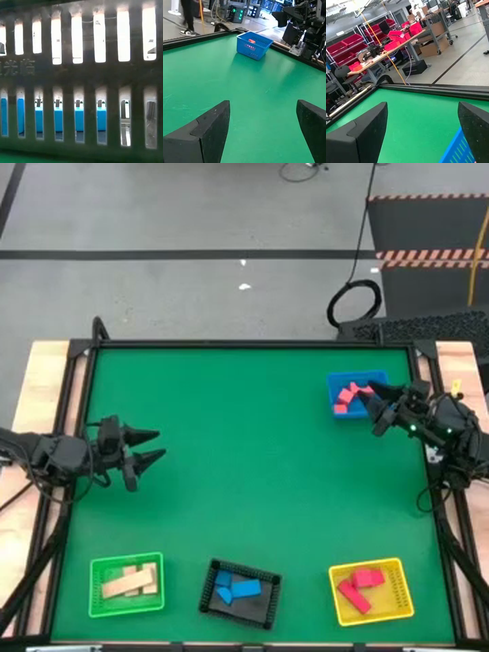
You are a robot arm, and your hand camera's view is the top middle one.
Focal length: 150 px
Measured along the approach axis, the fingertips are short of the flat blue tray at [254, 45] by 16.3 inches.
